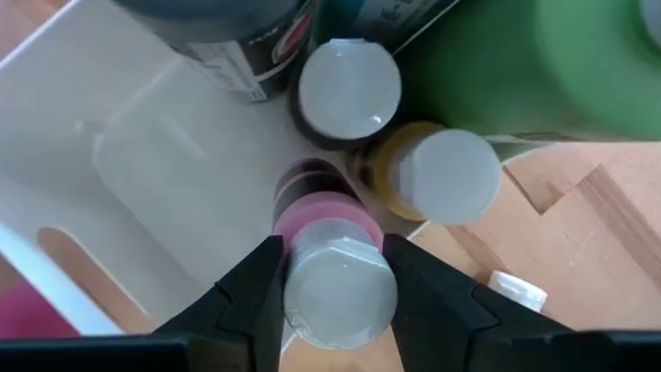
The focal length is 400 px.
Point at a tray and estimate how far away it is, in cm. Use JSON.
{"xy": [42, 155], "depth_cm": 16.0}
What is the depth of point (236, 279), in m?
0.077
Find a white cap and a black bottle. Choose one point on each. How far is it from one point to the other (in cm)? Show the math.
White cap: at (338, 295), depth ~ 8.8 cm
Black bottle: at (344, 89), depth ~ 10.3 cm
Gap in the image plane ~ 5.0 cm
Depth gap = 10.3 - 8.8 = 1.5 cm
Total distance = sqrt(gap in the image plane**2 + depth gap**2) = sqrt(5.0**2 + 1.5**2) = 5.2 cm
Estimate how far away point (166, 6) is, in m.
0.066
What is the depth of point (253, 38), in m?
0.082
